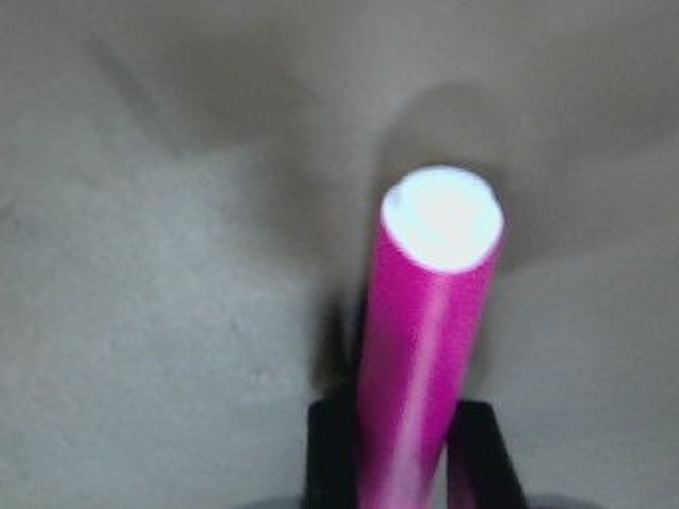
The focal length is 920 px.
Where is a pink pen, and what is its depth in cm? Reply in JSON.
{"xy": [440, 226], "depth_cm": 11.4}
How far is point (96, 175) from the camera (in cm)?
11.8
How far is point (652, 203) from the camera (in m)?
0.126
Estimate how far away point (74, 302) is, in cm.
13.5
